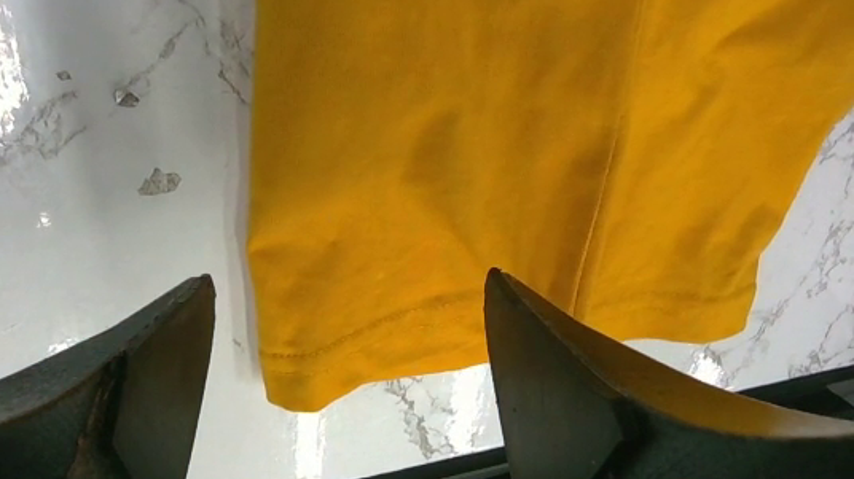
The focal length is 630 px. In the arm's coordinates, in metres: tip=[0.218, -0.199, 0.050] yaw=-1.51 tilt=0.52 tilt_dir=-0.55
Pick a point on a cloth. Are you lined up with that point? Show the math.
Cloth: pixel (555, 51)
Where the gripper would land: (305, 219)
Error right in the picture ≈ 0.072 m
Error up in the picture ≈ 0.046 m
Picture right, in the arm's axes = (cos(yaw), sin(yaw)) = (cos(-1.51), sin(-1.51)) = (0.061, -0.998)
Picture up, in the arm's axes = (-sin(yaw), cos(yaw)) = (0.998, 0.061)
Move = error right × picture right + error up × picture up = 0.072 × (0.061, -0.998) + 0.046 × (0.998, 0.061) = (0.050, -0.069) m
Goal = tip + move = (0.218, -0.199) + (0.050, -0.069) = (0.268, -0.268) m
Length of the move = √(0.050² + (-0.069)²) = 0.085 m
Lined up (within 0.02 m)? 0.085 ≥ 0.02, so no
